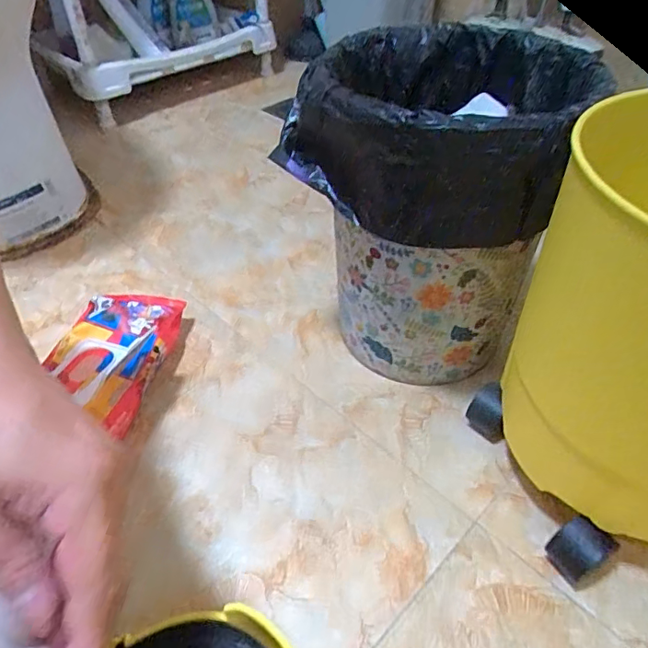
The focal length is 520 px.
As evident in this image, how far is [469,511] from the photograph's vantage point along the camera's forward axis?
453 mm

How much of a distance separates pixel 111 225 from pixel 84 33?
0.369 metres

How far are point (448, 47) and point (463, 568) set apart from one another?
1.606 ft

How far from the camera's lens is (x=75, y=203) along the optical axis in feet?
2.517

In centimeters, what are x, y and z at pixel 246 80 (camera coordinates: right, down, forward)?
(-17.8, -55.7, 118.4)

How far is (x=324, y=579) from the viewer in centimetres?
41.7

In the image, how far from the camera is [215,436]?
0.516 metres

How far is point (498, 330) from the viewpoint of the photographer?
523mm

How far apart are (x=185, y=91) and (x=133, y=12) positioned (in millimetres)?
164

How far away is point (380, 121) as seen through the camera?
368 millimetres

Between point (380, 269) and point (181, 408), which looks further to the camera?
point (181, 408)

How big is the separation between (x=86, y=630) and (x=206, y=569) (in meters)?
0.241

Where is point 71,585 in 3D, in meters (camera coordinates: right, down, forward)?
(-0.097, 0.101, 0.199)

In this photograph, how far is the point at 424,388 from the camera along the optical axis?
554 millimetres

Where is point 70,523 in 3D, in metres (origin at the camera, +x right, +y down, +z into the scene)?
(-0.097, 0.076, 0.197)

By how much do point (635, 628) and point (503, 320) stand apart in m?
0.270

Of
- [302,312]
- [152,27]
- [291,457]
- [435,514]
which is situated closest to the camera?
[435,514]

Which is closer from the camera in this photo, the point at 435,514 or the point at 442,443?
the point at 435,514

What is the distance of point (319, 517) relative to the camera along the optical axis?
0.455 metres

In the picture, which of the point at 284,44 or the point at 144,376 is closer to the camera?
the point at 144,376

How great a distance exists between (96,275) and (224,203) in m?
0.245

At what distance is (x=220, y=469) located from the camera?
48.9cm

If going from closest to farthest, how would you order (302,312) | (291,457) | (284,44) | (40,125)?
1. (291,457)
2. (302,312)
3. (40,125)
4. (284,44)
